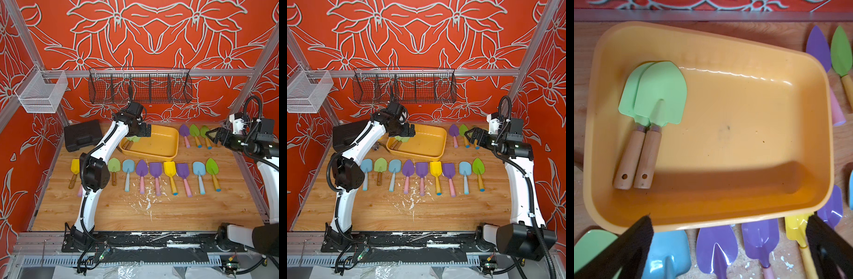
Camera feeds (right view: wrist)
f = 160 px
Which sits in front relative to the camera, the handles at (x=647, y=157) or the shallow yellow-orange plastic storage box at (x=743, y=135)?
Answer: The handles.
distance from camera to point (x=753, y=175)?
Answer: About 29.6 cm.
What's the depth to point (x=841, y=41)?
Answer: About 35.1 cm.
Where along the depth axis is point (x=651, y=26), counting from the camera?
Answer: About 21.5 cm.
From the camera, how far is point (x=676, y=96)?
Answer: About 26.7 cm.
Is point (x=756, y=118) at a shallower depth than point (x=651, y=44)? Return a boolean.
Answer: False
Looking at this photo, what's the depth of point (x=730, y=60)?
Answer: About 27.1 cm.
